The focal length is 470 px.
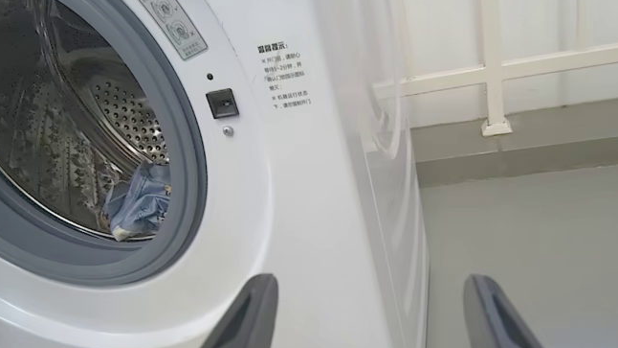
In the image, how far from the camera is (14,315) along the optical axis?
53.5 centimetres

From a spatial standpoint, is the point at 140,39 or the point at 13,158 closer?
the point at 140,39

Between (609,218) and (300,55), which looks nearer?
(300,55)

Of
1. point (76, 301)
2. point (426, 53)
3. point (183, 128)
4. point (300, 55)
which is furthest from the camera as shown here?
point (426, 53)

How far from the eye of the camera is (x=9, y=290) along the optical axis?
1.744ft

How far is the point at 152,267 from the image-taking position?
469mm

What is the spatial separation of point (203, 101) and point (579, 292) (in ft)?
2.044

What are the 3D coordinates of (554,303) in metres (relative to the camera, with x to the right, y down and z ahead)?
(0.373, 0.196, 0.659)

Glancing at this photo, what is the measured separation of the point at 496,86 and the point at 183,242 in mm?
787

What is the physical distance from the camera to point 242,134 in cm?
38.1

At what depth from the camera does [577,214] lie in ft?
2.796

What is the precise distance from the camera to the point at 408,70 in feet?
3.391

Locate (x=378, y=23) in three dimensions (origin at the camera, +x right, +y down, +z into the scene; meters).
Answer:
(0.076, -0.160, 0.509)

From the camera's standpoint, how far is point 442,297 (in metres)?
0.733

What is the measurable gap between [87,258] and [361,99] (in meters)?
0.337

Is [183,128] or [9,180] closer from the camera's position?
[183,128]

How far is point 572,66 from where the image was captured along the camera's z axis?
3.137 ft

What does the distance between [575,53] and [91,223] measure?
951 millimetres

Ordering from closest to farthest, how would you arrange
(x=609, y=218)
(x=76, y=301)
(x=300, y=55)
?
1. (x=300, y=55)
2. (x=76, y=301)
3. (x=609, y=218)

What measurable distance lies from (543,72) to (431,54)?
0.792ft

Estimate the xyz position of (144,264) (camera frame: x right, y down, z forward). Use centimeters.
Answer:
(-16.0, 9.0, 47.0)

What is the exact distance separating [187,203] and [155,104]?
9.3 centimetres

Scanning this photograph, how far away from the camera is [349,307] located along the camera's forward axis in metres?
0.410
